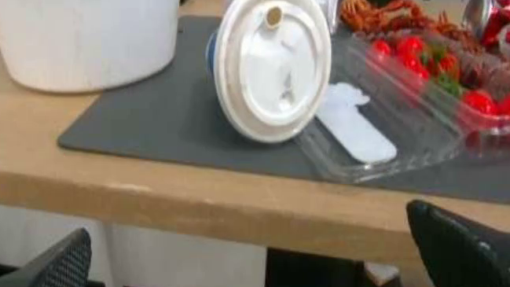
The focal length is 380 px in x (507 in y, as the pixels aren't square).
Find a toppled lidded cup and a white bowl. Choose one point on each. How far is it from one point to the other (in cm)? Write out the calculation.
Toppled lidded cup: at (269, 60), depth ≈ 26.8 cm
White bowl: at (77, 9), depth ≈ 33.6 cm
Offset in the image plane ≈ 16.7 cm
Depth offset = 33.6 - 26.8 = 6.8 cm
Total distance = √(offset in the image plane² + depth offset²) = √(16.7² + 6.8²) = 18.0 cm
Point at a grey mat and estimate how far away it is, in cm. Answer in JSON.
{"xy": [152, 119], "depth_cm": 33.5}
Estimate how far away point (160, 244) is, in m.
1.102
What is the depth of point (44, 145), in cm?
30.8
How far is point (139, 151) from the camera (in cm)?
29.4
